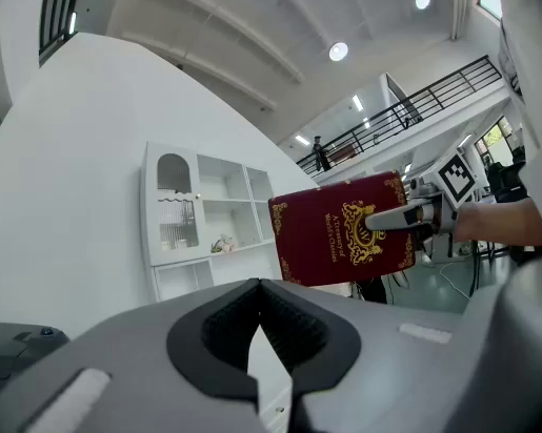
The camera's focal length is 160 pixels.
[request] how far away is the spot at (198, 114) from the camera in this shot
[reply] Its depth is about 4.4 ft.
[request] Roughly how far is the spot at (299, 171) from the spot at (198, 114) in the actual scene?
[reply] Around 6.0 ft.
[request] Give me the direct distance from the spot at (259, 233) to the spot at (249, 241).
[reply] About 0.4 ft apart.
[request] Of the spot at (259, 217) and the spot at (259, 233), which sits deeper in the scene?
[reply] The spot at (259, 217) is deeper.
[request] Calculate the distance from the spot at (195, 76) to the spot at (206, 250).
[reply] They're about 17.0 ft apart.
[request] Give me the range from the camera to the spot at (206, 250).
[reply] Maybe 2.5 ft.
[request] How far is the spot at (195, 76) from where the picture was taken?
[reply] Roughly 10.6 ft from the viewpoint.
